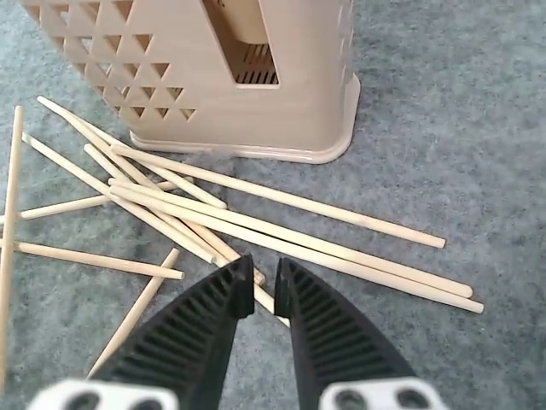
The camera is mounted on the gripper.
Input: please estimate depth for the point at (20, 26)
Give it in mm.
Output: 358
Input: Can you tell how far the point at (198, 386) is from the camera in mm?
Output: 79
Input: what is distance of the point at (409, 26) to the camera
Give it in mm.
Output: 255
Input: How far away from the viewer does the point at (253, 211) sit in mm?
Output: 207
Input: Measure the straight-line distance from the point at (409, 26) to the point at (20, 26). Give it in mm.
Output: 349
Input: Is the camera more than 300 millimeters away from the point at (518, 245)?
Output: nope
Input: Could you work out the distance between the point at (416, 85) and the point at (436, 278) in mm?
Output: 118
